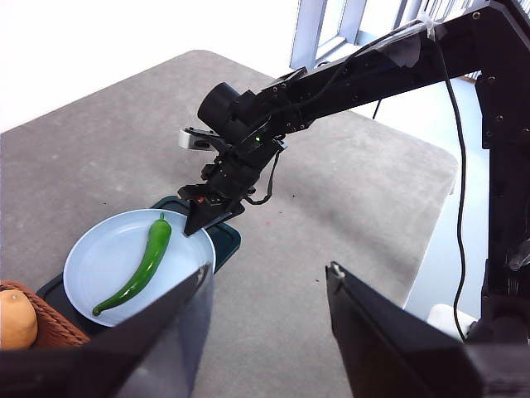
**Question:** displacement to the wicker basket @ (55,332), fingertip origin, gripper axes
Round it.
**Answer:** left: 24 centimeters; down: 21 centimeters; forward: 23 centimeters

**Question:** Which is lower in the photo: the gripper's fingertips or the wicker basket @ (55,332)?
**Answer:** the wicker basket @ (55,332)

